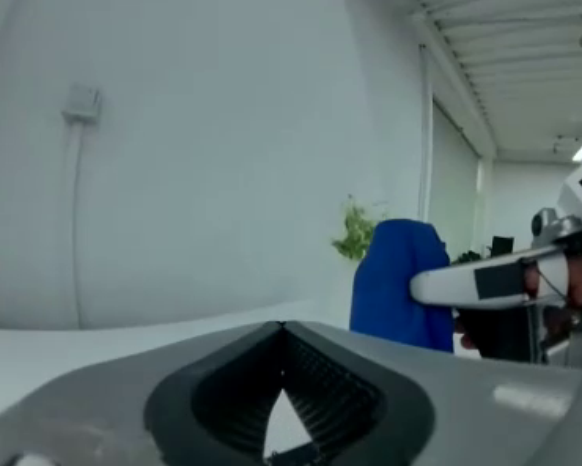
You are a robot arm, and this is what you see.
<question>Which is nearer to the camera, would you say: the spot at x=260, y=161 or the spot at x=178, y=170?</question>
<answer>The spot at x=178, y=170</answer>
<question>Which is nearer to the camera, would you say: the spot at x=447, y=194 or the spot at x=417, y=8?</question>
<answer>The spot at x=417, y=8</answer>
<question>Which is nearer to the camera, would you say: the spot at x=405, y=95 or the spot at x=184, y=202?</question>
<answer>The spot at x=184, y=202</answer>
<question>How much distance lies between the spot at x=447, y=194 and the spot at x=178, y=170, point to point?</question>
<answer>~295.1 centimeters</answer>
<question>Estimate how far from the lens the spot at x=206, y=60 is.</question>
<answer>~56.2 centimeters</answer>
